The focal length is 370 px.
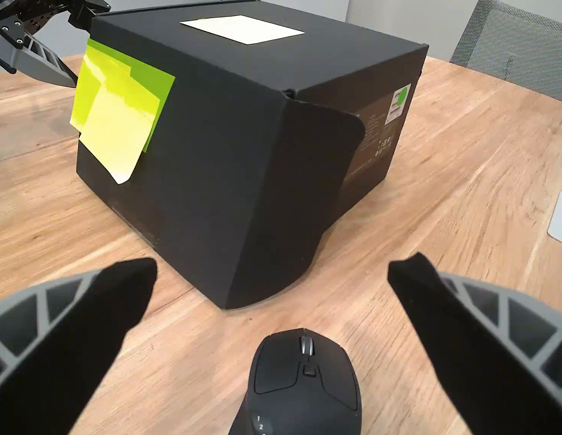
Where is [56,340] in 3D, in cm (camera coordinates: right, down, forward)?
(-4.4, 2.5, 7.1)

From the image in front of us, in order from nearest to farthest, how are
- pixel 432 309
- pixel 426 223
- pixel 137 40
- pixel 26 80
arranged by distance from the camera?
pixel 432 309 < pixel 137 40 < pixel 426 223 < pixel 26 80

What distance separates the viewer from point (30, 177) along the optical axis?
1.129ft

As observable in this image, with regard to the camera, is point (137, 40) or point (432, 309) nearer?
point (432, 309)

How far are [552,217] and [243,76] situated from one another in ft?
1.292

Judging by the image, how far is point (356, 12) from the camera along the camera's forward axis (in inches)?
107.28

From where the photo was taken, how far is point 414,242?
0.343 m

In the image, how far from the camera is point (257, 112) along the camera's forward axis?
0.657 feet

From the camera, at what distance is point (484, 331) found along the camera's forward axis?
72 mm

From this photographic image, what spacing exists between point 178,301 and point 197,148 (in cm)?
11.1

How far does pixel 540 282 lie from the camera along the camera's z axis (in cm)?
31.8

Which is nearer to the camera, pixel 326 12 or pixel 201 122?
pixel 201 122

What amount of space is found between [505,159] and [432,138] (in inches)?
4.17

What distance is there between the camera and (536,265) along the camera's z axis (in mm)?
335

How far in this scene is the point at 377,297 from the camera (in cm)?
28.9

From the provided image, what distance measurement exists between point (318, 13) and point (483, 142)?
7.543 feet

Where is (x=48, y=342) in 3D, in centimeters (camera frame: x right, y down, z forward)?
(-4.5, 2.5, 6.8)

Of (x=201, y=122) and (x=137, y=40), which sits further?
(x=137, y=40)

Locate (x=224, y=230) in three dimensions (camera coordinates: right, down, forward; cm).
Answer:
(-3.6, 0.9, 23.8)

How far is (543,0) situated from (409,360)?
258.6 centimetres

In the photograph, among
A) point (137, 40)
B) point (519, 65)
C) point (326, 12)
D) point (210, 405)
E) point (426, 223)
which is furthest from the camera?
point (326, 12)

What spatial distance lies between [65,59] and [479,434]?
0.773 metres

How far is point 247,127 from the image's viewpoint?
0.207 meters
